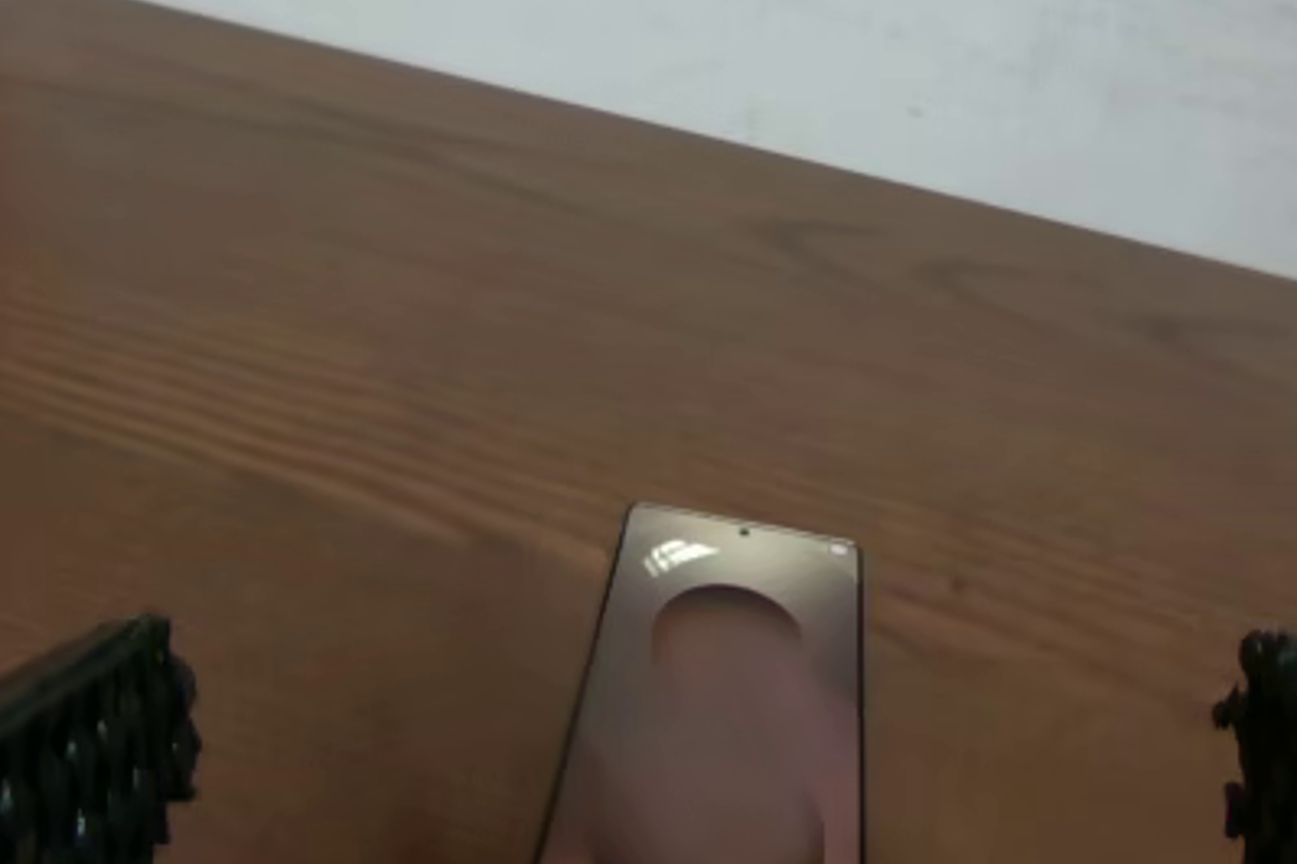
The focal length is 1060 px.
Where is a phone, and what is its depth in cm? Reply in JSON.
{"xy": [705, 803], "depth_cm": 26.1}
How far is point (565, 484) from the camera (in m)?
0.352
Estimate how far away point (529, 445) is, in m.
0.364
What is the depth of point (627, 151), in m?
0.583
